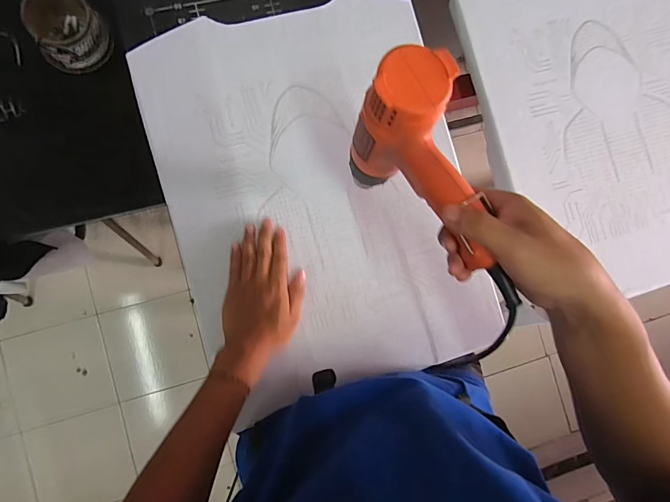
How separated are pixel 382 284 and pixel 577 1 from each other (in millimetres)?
551

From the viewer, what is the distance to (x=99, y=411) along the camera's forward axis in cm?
142.3

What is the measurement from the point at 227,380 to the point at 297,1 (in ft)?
1.67

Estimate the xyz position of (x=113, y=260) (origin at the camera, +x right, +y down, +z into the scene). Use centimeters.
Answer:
(-82.6, 3.4, 142.9)

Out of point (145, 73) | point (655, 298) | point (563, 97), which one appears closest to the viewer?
point (145, 73)

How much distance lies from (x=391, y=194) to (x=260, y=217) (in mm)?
183

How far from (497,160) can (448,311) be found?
24.1cm

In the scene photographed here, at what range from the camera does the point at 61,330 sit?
1336 millimetres

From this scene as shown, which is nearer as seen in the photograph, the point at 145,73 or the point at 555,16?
the point at 145,73

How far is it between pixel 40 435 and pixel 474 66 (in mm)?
1718

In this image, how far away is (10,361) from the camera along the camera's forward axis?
1.35 metres

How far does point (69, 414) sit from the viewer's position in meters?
1.38

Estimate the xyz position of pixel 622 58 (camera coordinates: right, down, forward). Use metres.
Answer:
(0.457, -0.305, 0.596)

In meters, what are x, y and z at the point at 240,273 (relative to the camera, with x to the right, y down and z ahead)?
(-0.119, 0.028, 0.486)

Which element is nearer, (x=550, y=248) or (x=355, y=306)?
(x=550, y=248)

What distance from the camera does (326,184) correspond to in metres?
0.53

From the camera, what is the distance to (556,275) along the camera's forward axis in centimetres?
27.1

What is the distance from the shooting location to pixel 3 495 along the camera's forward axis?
1369mm

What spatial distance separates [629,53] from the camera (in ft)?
2.02

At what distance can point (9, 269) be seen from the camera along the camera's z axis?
0.66 metres

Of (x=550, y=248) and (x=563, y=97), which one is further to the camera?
(x=563, y=97)

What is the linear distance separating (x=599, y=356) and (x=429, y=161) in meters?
0.20

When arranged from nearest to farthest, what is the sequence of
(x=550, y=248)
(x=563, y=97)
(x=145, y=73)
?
(x=550, y=248)
(x=145, y=73)
(x=563, y=97)
